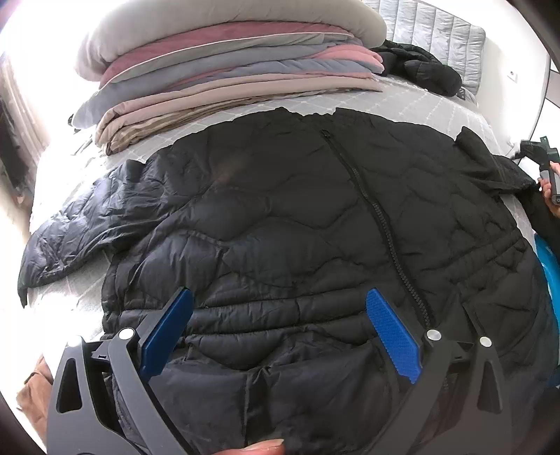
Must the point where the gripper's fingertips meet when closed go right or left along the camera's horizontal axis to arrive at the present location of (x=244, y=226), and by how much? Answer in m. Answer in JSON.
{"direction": "left", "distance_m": 0.031}

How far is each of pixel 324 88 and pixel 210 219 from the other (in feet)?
1.70

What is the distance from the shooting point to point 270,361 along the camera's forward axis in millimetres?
131

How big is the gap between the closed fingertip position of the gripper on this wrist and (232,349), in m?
0.06

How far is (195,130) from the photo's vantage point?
39.8 cm

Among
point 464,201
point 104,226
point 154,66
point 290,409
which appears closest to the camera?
point 290,409

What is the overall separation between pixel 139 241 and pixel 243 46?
0.49 meters

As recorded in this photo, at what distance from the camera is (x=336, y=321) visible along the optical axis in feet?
0.48

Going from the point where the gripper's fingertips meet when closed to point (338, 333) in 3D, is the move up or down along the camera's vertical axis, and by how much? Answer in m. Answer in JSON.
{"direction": "down", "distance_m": 0.040}

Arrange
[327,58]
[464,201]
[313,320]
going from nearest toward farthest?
[313,320], [464,201], [327,58]

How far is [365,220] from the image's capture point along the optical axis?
20.8 cm

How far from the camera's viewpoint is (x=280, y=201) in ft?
0.74

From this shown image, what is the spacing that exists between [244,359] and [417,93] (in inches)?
40.21

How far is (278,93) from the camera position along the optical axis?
0.47 meters

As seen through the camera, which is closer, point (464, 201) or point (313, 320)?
point (313, 320)

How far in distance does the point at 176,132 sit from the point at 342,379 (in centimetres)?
50.1

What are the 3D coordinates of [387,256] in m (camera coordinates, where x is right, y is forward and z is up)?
(0.100, 0.180, -0.024)

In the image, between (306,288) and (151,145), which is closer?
(306,288)

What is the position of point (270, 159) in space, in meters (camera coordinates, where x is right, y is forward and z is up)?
(-0.011, 0.274, 0.092)

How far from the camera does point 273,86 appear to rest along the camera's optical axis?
452 millimetres

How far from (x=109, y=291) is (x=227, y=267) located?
0.12 m

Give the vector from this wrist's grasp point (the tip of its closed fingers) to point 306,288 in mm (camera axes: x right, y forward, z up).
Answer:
(23, 35, -11)

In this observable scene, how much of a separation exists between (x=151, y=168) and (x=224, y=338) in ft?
0.87

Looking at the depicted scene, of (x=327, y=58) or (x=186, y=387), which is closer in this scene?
(x=186, y=387)

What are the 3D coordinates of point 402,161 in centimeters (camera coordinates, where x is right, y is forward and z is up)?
(19.0, 28.2, 10.5)

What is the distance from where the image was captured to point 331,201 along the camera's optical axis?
0.739 ft

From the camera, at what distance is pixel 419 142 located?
0.33m
